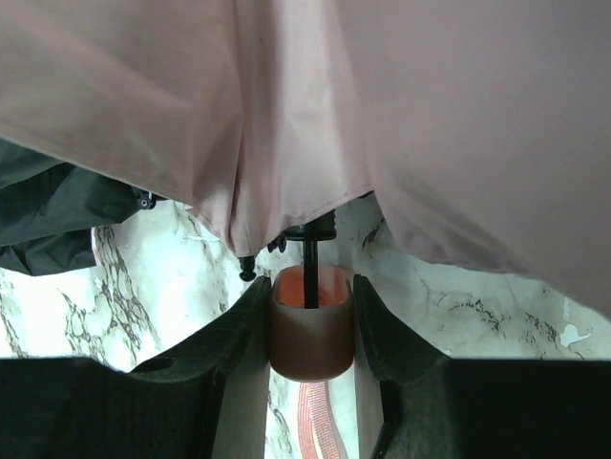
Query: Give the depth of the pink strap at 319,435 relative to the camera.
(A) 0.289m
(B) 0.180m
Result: (B)
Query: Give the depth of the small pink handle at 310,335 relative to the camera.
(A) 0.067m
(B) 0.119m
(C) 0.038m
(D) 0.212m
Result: (B)
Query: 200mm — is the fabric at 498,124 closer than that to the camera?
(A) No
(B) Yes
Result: (B)
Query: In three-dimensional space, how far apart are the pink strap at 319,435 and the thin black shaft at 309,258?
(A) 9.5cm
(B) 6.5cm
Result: (A)
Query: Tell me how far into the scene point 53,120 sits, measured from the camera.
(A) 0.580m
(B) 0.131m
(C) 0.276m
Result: (B)
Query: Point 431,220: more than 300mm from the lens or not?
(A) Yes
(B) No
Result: (B)
